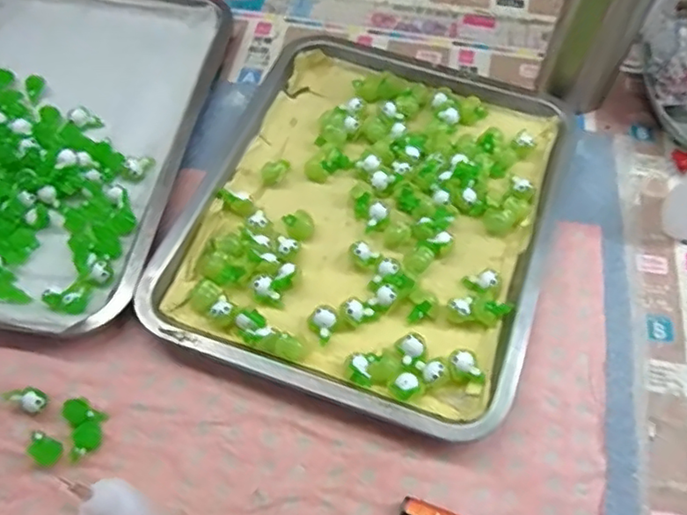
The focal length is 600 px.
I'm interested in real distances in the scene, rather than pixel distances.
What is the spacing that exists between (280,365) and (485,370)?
138mm

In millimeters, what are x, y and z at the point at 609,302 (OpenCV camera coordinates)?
(194, 34, 429)

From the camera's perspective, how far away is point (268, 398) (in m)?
0.40

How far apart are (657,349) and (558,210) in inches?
5.13

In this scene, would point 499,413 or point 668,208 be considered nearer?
point 499,413

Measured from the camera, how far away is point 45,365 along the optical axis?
0.41 metres

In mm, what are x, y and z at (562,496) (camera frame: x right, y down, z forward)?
(138, 150, 361)

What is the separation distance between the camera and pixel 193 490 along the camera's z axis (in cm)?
36.2

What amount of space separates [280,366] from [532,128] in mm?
298

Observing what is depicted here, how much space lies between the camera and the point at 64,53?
0.56 meters

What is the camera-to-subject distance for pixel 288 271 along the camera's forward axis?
1.400 feet

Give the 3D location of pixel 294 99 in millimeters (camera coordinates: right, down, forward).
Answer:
(-42, -135, 532)

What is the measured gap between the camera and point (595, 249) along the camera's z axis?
457mm

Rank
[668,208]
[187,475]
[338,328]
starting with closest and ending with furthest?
[187,475]
[338,328]
[668,208]

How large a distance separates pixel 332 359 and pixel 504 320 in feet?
0.41

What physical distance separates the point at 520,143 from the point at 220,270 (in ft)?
0.85

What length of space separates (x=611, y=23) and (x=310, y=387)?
1.166 ft

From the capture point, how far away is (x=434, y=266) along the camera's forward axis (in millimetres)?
450

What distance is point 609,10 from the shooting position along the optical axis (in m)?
0.46

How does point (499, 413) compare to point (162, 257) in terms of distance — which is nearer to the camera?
point (499, 413)

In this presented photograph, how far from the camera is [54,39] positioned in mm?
578

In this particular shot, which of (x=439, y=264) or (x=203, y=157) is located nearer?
(x=439, y=264)

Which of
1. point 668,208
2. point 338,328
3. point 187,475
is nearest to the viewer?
point 187,475
